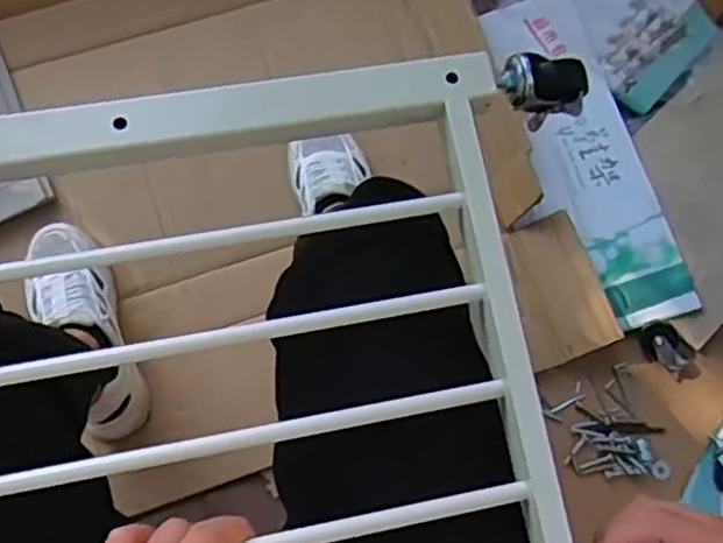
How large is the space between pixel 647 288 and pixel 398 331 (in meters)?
0.55

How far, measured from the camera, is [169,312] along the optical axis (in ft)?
3.33

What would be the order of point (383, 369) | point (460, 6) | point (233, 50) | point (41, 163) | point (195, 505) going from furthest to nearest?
point (233, 50) > point (460, 6) > point (195, 505) > point (383, 369) > point (41, 163)

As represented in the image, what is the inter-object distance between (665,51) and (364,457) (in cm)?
86.9

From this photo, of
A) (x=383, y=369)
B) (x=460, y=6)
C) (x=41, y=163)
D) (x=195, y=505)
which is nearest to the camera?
(x=41, y=163)

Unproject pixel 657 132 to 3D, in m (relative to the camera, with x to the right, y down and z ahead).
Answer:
(0.402, -0.189, 1.029)

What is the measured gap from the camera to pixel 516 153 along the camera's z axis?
0.98 metres

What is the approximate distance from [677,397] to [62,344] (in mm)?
739

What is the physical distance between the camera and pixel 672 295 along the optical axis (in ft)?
3.15

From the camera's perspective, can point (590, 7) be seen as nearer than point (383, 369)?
No

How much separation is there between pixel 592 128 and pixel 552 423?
40.5 centimetres

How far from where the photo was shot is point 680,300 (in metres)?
0.96

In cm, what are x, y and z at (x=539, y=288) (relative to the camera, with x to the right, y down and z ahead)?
(23.2, 2.2, 98.6)

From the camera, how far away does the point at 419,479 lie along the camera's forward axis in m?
0.49

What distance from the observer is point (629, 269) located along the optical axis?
1019 millimetres

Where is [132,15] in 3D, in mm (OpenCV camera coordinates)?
(-349, -389, 1151)

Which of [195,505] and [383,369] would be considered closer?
[383,369]

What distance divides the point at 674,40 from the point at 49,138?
0.96 metres

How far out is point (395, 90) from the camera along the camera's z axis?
46.2cm

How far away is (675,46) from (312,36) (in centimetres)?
53.9

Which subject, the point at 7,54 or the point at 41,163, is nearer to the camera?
the point at 41,163

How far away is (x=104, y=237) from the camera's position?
1.04 meters

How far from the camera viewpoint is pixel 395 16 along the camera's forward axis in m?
1.11
